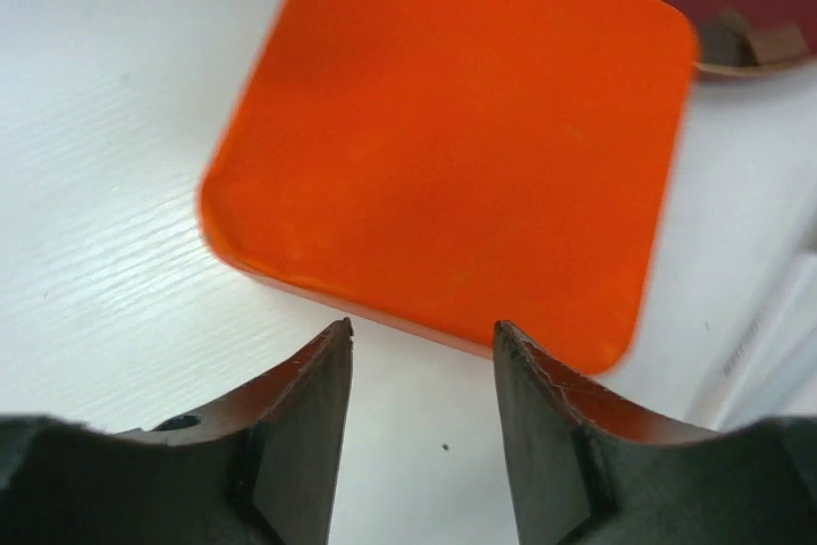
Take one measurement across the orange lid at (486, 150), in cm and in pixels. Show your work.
Real size ≈ 17.7 cm
Edge pixels: (248, 87), (661, 197)
Size in pixels = √((661 - 248)² + (197 - 87)²) = 427 px
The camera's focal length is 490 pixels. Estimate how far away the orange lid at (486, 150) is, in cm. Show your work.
Depth = focal length × real size / size in pixels = 490 × 17.7 / 427 = 20.3 cm
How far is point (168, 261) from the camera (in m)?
0.241
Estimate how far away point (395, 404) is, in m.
0.246
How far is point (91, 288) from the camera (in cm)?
23.4
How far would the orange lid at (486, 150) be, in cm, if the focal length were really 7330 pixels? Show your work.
Depth = focal length × real size / size in pixels = 7330 × 17.7 / 427 = 303.8 cm
